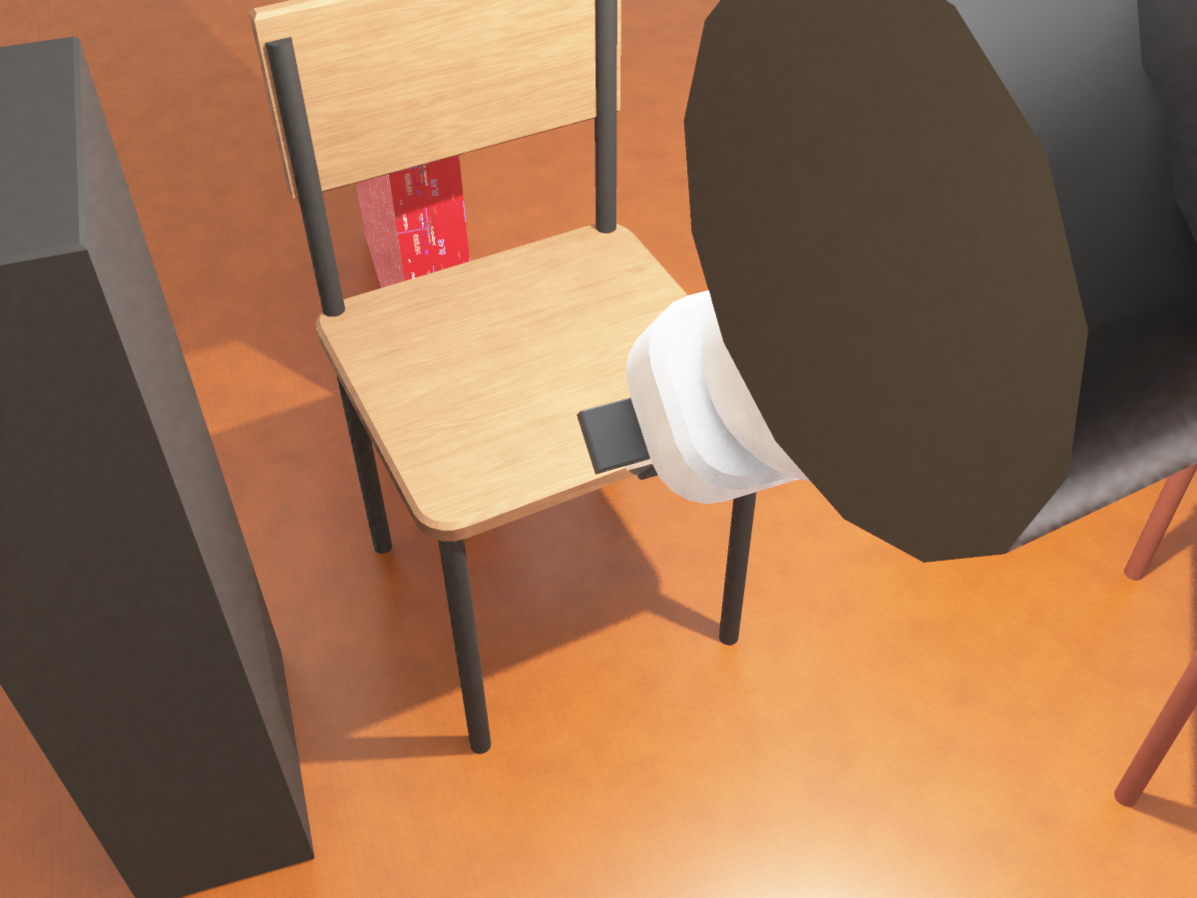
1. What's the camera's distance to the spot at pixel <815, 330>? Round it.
20cm
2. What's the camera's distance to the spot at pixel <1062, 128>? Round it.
14cm
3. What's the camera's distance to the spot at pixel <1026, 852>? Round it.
152cm
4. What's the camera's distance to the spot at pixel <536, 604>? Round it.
179cm
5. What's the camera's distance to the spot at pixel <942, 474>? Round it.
18cm
